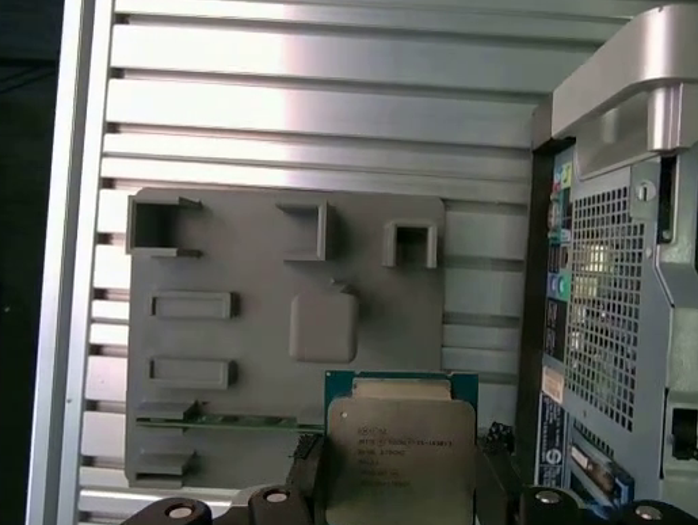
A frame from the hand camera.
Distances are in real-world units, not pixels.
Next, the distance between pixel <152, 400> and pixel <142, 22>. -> The vector from pixel <152, 400> to pixel <142, 22> has a length of 27.0 cm.
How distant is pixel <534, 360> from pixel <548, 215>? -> The actual distance between pixel <548, 215> and pixel <534, 360> is close to 9.7 cm.
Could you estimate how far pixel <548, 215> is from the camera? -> From the lens, pixel <548, 215> is about 35.1 cm away.
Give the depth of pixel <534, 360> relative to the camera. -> The camera's distance to pixel <534, 360> comes out to 35.6 cm.
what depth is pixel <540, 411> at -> The distance between the lens and pixel <540, 411> is 35.6 cm.
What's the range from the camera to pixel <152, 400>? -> From the viewpoint of this photo, pixel <152, 400> is 37.9 cm away.
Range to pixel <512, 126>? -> Pixel <512, 126> is at a depth of 37.2 cm.
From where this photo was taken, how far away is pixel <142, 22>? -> Pixel <142, 22> sits 38.7 cm from the camera.
